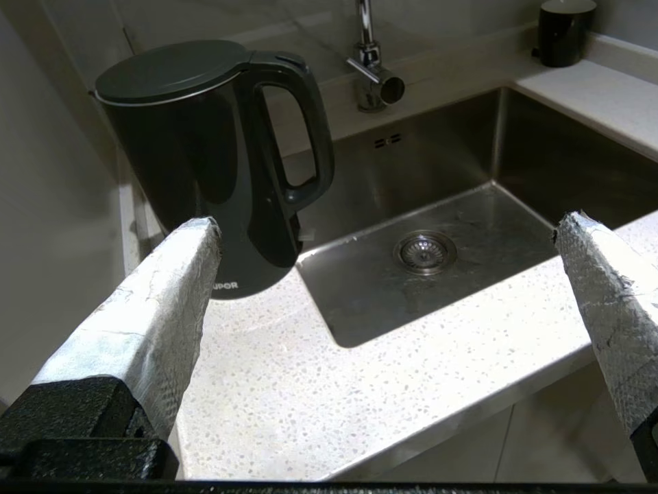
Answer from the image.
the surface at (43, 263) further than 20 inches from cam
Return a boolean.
False
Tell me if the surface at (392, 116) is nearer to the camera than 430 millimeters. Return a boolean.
False
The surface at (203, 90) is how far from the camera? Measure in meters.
It's roughly 0.354 meters from the lens.
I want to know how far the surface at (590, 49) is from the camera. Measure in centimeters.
Roughly 79.3 centimeters.
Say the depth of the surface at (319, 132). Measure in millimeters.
I'd estimate 405 millimeters.
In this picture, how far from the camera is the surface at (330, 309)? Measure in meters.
Looks like 0.736 meters.
